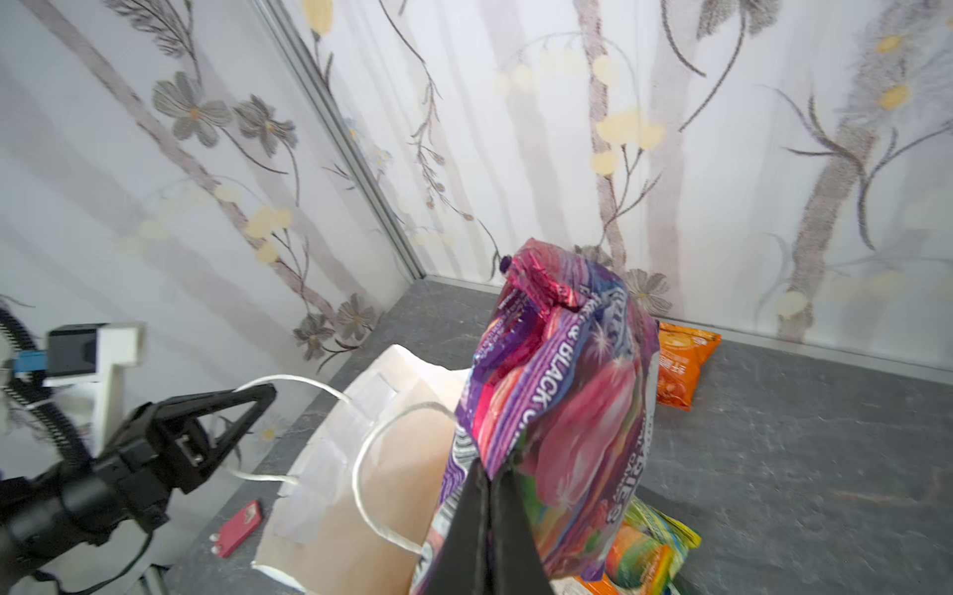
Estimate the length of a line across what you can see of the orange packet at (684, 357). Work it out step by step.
True size ≈ 12.5 cm
Edges: (674, 406), (691, 328)
Apparent size = √((691 - 674)² + (406 - 328)²) = 80 px
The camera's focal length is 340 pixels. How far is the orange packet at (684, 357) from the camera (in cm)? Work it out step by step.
Distance = focal length × true size / apparent size = 340 × 12.5 / 80 = 53.1 cm
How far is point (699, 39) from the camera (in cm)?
36.8
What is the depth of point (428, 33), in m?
0.513
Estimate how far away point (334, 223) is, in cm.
76.7
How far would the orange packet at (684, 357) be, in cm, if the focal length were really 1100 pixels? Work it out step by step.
Distance = focal length × true size / apparent size = 1100 × 12.5 / 80 = 171.9 cm
